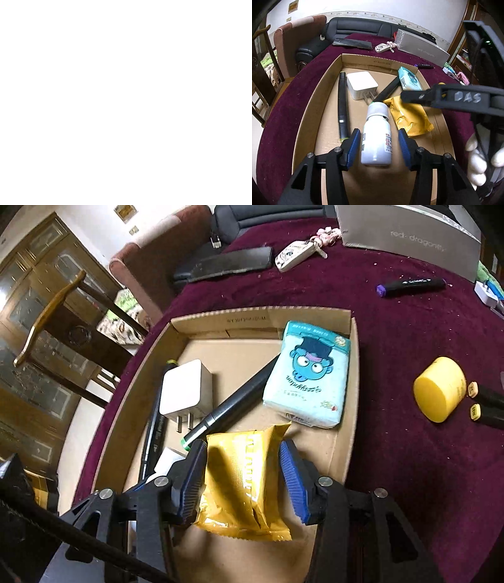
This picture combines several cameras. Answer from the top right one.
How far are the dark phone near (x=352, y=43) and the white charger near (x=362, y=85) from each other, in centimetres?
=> 26.2 centimetres
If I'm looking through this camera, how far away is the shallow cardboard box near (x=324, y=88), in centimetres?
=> 13.3 centimetres
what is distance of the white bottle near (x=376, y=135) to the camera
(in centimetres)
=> 9.8 centimetres
